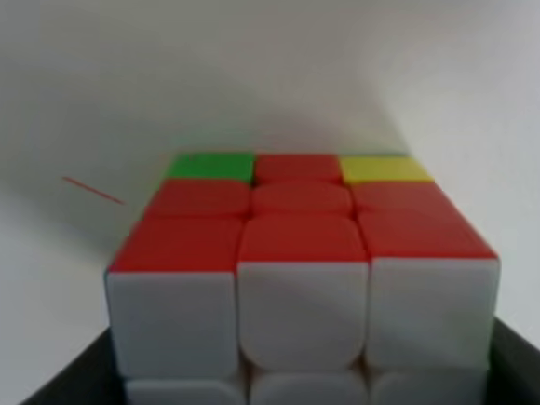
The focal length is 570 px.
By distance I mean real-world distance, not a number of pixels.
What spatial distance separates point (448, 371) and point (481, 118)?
0.066m

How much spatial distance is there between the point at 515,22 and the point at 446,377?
7.9cm

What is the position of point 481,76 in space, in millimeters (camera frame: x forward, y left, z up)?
(125, -46, 28)

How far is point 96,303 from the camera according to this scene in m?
0.142

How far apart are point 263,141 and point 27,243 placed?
0.198 feet

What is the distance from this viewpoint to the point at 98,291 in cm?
14.1

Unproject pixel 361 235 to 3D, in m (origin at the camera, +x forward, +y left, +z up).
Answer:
(0.086, -0.014, -0.005)

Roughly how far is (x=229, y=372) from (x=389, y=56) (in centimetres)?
7.6

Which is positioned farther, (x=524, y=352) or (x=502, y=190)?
(x=502, y=190)

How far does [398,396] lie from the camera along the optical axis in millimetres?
84

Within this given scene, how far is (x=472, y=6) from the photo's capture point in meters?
0.119

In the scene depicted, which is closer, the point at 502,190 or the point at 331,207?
the point at 331,207

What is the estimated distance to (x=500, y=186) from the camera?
0.135m

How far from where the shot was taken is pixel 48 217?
0.437ft

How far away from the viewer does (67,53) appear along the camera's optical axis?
0.393 ft

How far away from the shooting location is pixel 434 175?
133mm

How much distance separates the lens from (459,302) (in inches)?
3.10

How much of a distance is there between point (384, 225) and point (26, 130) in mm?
82

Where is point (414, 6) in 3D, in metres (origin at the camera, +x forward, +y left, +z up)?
(0.119, -0.030, 0.041)

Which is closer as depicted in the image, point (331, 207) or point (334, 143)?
point (331, 207)
